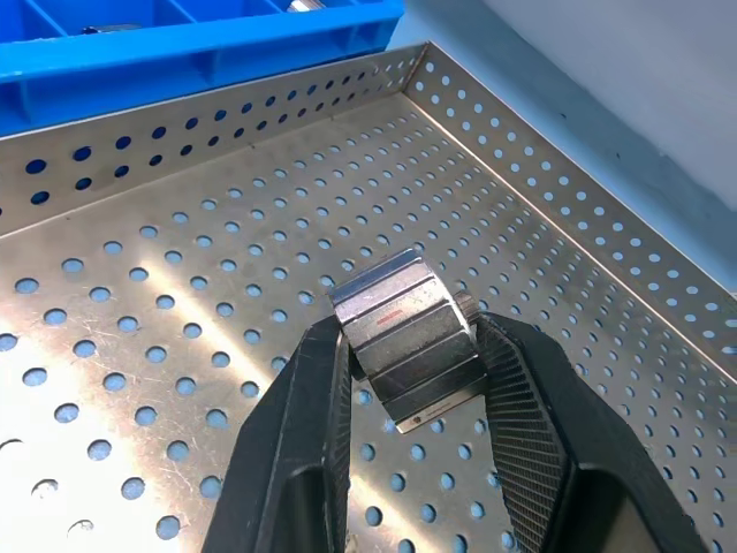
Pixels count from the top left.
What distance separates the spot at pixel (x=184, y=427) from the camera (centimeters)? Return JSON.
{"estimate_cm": 15.1}

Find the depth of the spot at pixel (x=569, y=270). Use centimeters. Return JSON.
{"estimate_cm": 31.3}

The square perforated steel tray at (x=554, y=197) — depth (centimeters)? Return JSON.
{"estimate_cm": 33.2}

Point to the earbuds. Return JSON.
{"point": null}

